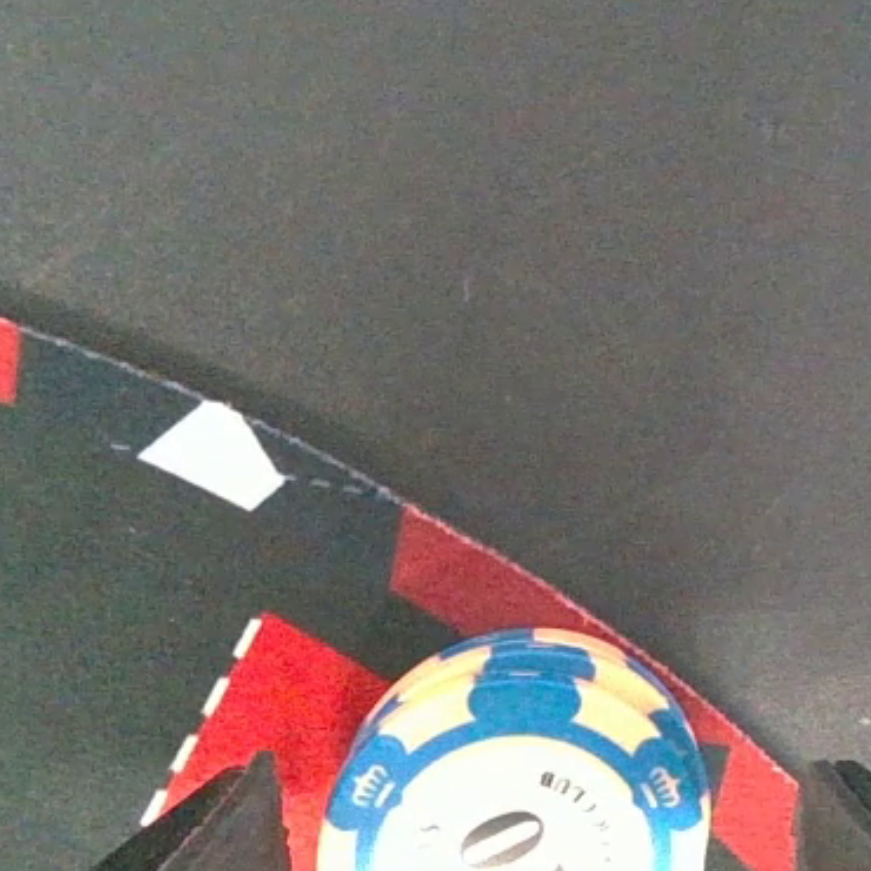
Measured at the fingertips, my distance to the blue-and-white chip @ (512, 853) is 5 mm.
